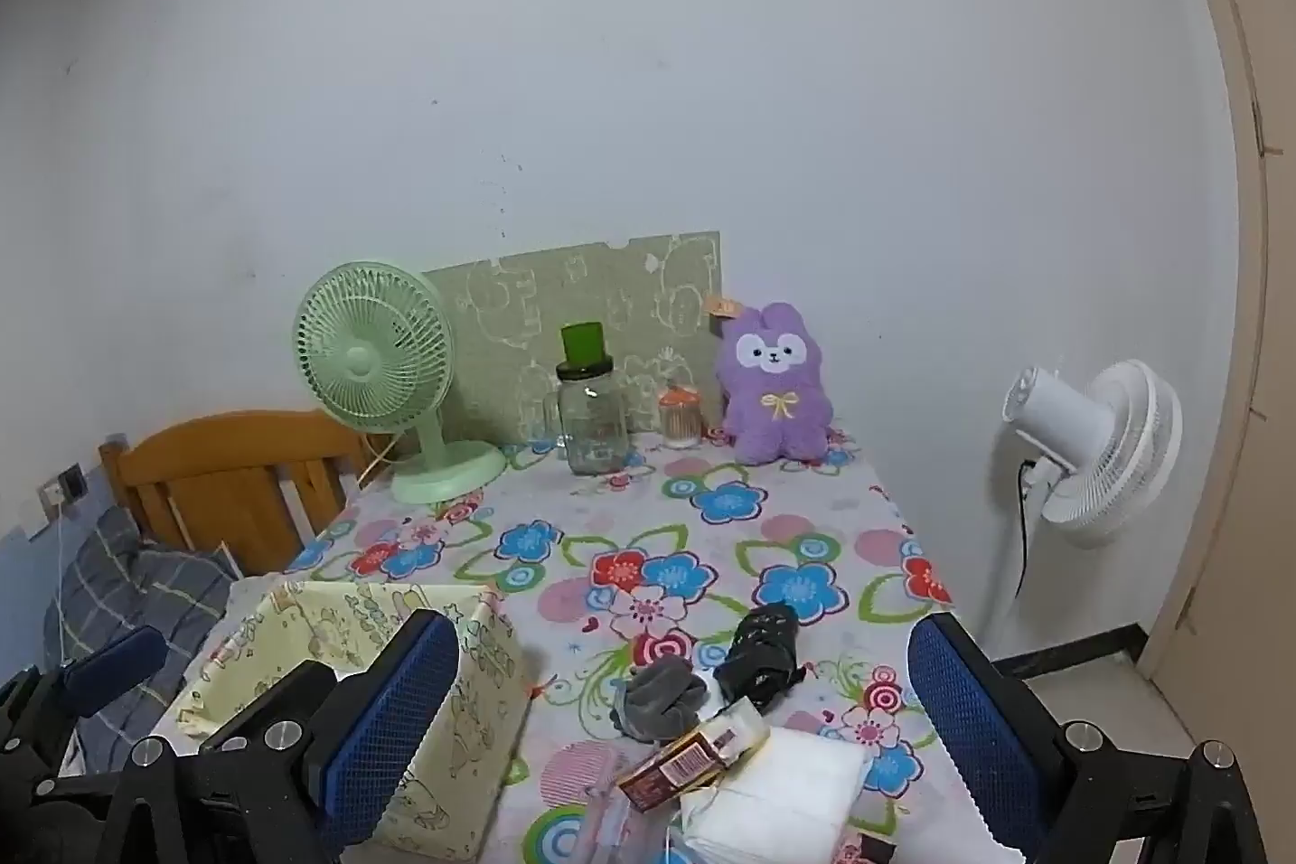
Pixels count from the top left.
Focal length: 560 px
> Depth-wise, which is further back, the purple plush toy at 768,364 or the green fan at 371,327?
the purple plush toy
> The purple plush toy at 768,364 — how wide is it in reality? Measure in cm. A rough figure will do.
12 cm
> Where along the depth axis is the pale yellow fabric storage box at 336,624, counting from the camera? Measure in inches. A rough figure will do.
14 in
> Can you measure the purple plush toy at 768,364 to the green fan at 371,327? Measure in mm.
476 mm
